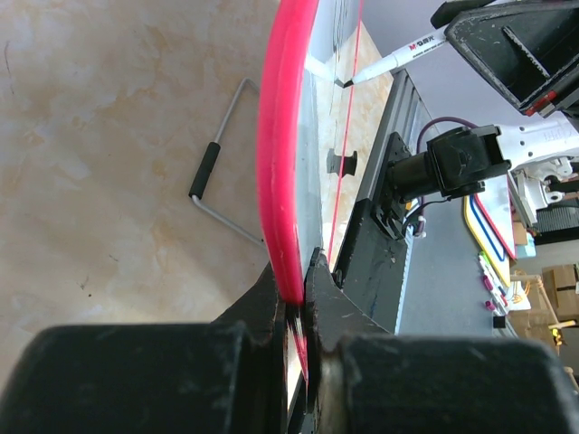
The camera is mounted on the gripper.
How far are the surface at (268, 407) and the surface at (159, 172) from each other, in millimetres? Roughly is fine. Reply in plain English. It's about 226 mm.
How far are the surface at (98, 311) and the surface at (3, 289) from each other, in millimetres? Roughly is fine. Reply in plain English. It's about 47 mm.
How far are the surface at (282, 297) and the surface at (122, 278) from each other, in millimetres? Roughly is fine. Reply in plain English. It's about 165 mm.
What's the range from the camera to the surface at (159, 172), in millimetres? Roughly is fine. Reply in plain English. Approximately 257 mm.
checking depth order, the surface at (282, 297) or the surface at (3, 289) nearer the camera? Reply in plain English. It looks like the surface at (282, 297) is nearer.
